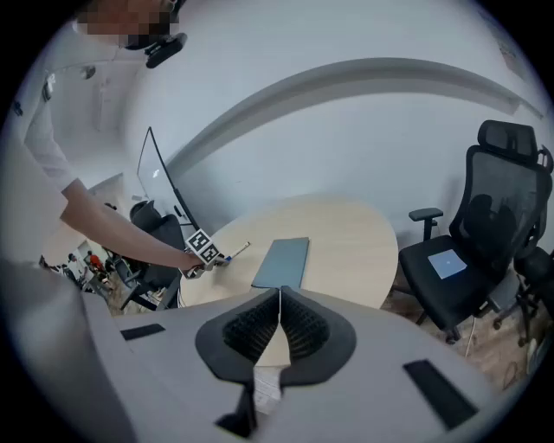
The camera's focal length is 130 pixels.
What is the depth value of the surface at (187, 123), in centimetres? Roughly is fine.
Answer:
~87 centimetres.
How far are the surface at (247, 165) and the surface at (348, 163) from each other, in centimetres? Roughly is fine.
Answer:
~81 centimetres.
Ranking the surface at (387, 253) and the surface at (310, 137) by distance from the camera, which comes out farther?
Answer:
The surface at (310, 137).
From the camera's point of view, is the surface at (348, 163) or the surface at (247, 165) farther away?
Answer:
The surface at (247, 165).
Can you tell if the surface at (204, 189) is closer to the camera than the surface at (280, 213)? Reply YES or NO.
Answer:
NO.
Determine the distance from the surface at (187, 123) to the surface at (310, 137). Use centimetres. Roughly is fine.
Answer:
~109 centimetres.
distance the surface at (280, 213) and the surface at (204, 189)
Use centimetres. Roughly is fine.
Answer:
~114 centimetres.
